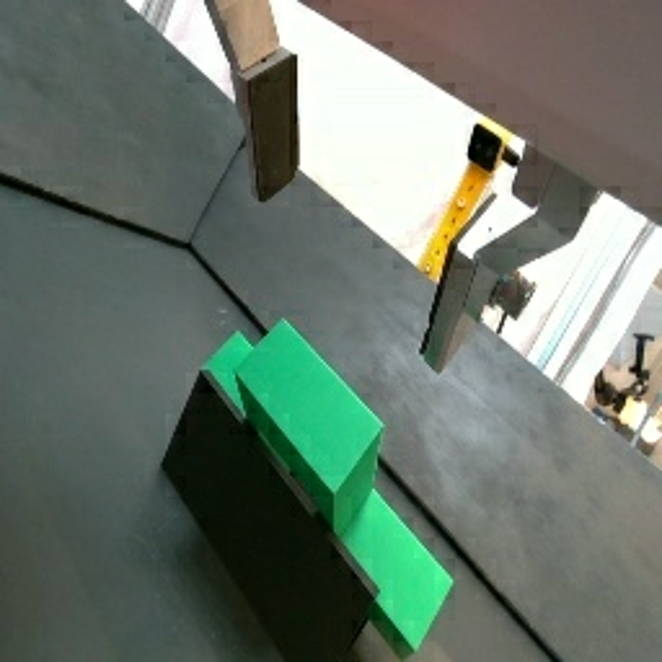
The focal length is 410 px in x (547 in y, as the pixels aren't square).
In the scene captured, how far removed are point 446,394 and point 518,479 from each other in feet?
0.31

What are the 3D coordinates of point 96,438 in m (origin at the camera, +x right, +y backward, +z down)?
(-0.117, -0.208, 0.041)

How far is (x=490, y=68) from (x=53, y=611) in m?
0.18

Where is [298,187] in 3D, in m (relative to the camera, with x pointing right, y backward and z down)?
(-0.036, -0.595, -0.161)

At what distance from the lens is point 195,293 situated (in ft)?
1.45

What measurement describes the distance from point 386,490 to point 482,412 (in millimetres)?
132

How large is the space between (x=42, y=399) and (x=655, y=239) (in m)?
0.67

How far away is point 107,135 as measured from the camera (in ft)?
1.43

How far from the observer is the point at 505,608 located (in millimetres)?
349

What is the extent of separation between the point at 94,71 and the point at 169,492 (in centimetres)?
38.1

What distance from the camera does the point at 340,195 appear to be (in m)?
0.68

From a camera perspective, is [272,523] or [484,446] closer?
[272,523]

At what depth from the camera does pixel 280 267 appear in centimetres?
52.3

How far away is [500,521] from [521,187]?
34.8cm

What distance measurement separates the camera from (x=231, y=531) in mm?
198

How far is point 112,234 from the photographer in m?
0.42

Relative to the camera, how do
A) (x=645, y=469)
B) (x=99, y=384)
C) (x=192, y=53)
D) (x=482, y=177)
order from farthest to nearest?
(x=192, y=53) > (x=482, y=177) > (x=645, y=469) > (x=99, y=384)

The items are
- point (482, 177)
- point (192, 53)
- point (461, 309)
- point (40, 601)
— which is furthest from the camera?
point (192, 53)

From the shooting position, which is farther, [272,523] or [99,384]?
[99,384]

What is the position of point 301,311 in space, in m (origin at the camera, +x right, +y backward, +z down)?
(-0.026, -0.491, -0.020)

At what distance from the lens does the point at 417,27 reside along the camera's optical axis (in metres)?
0.07

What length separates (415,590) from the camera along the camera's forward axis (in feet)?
0.61

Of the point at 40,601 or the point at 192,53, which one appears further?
the point at 192,53
